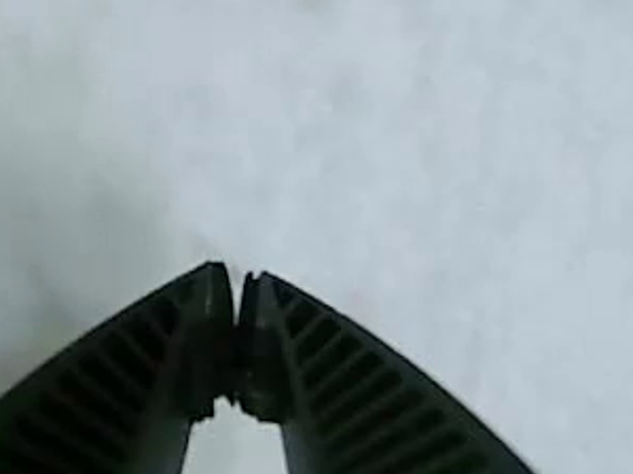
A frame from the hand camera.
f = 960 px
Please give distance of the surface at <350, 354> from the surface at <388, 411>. roughly 1.3 cm
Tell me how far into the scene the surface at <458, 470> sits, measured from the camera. roughly 9.8 cm
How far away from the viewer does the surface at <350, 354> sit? roughly 11.8 cm
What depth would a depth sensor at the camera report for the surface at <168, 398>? roughly 11.2 cm
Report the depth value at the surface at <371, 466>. roughly 9.9 cm
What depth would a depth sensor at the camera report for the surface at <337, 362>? roughly 11.7 cm
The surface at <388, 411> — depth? roughly 10.7 cm
